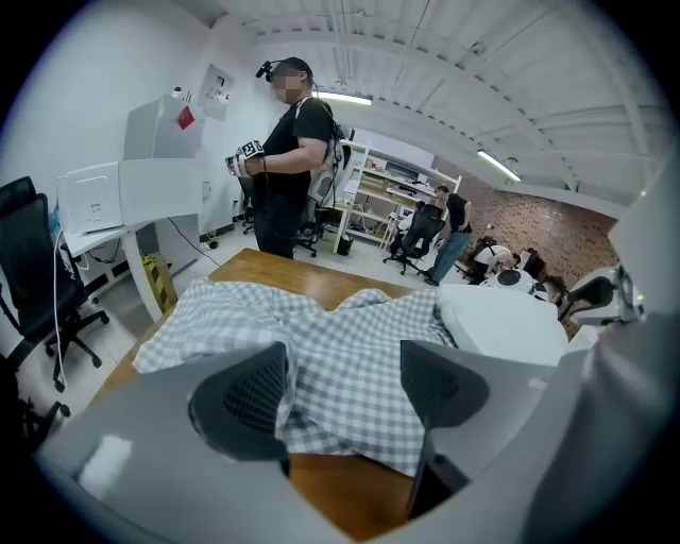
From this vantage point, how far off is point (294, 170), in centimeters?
Roughly 74.1cm.

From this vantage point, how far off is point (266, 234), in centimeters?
Roughly 94.0cm.

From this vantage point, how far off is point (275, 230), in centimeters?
Roughly 93.3cm.

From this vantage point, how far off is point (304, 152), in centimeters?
Roughly 69.7cm.

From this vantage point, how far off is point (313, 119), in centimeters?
Roughly 65.9cm.

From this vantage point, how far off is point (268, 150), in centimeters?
Roughly 74.4cm.

